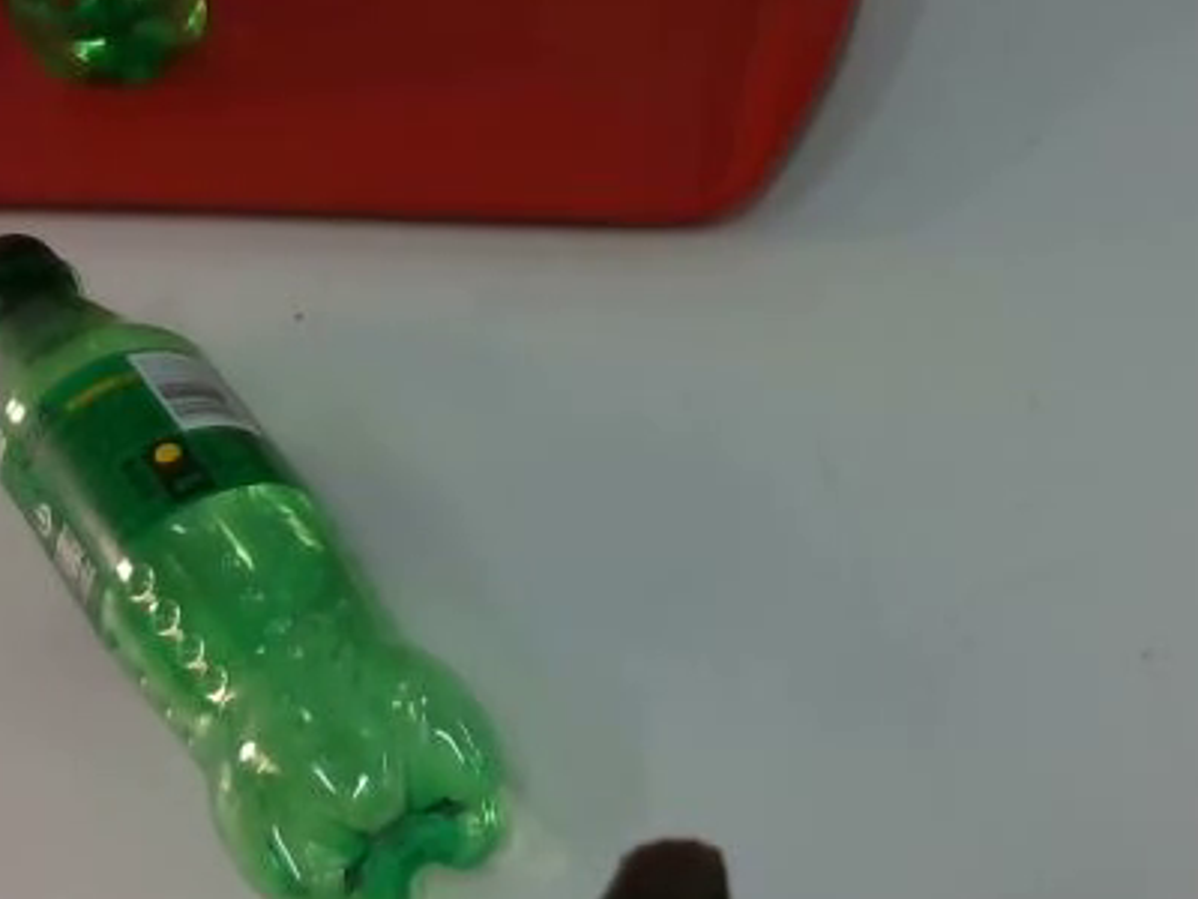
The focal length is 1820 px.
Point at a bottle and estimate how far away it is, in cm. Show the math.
Pixel: (348, 759)
Edge pixels: (106, 641), (315, 501)
Span in the image = √((315 − 106)² + (641 − 501)²) = 252 px
Actual span ≈ 5.7 cm
Depth = focal length × actual span / span in the image = 1820 × 5.7 / 252 = 41.2 cm
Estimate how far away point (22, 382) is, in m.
0.473
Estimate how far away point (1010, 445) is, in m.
0.508
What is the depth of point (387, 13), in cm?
64.8
